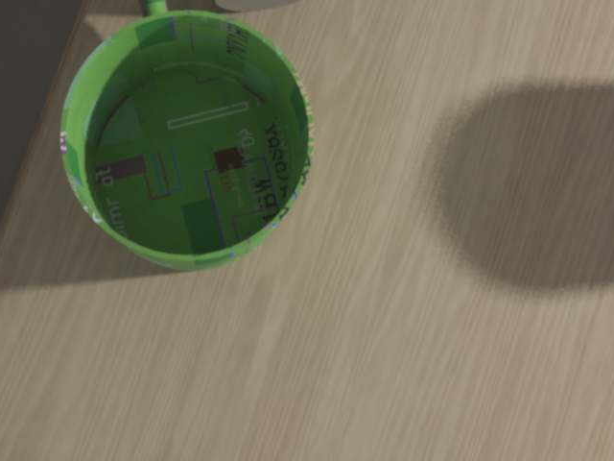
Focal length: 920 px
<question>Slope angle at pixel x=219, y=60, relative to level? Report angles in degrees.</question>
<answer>89°</answer>
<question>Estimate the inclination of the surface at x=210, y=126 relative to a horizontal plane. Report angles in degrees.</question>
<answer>0°</answer>
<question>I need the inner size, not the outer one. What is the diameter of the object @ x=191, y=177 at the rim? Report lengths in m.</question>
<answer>0.09 m</answer>
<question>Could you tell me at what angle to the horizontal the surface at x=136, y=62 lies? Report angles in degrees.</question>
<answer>89°</answer>
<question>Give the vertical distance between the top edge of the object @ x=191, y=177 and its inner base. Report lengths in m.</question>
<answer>0.08 m</answer>
